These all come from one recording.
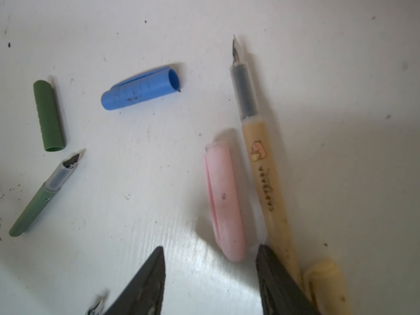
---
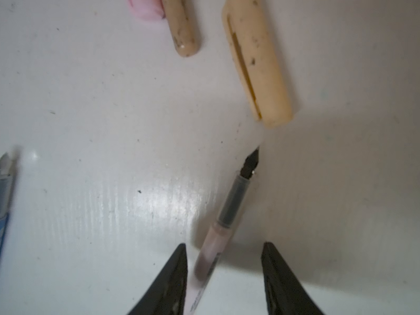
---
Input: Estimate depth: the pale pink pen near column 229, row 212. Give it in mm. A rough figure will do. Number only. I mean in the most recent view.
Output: 93
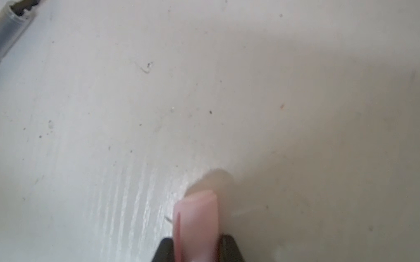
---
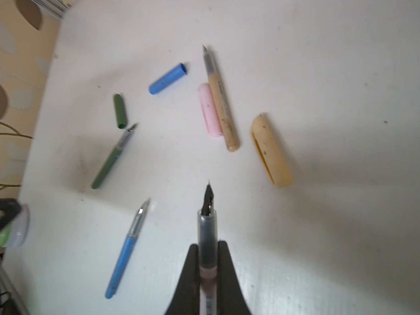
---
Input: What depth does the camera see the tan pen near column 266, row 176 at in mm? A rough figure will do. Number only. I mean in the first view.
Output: 88
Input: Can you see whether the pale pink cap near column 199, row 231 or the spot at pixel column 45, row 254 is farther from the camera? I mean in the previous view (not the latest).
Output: spot at pixel column 45, row 254
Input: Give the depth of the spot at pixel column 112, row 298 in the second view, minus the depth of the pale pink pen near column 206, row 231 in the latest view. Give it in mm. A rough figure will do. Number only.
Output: 35
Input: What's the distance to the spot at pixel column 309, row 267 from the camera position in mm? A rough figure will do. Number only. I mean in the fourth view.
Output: 127
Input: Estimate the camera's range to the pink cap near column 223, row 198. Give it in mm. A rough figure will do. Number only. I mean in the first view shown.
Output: 97
